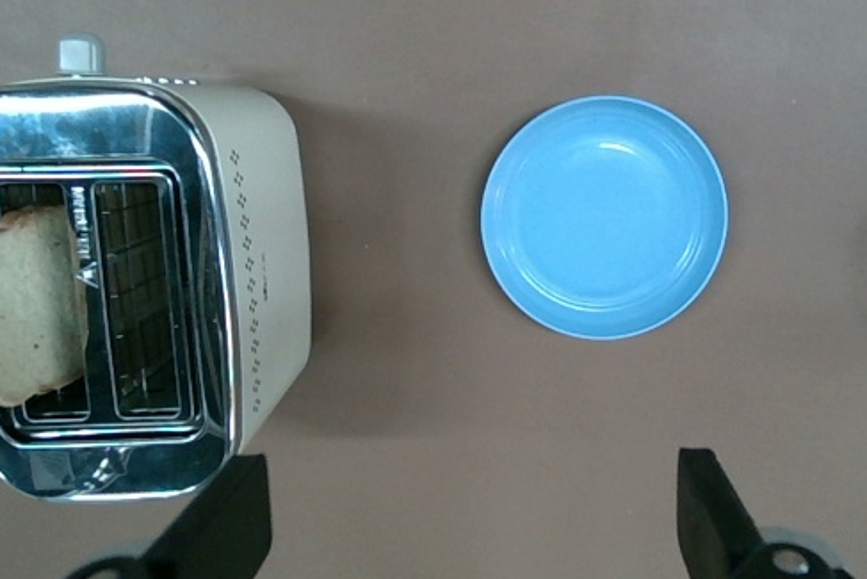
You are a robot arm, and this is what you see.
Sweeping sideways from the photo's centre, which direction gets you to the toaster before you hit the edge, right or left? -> Left.
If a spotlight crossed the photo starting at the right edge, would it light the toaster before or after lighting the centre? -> After.
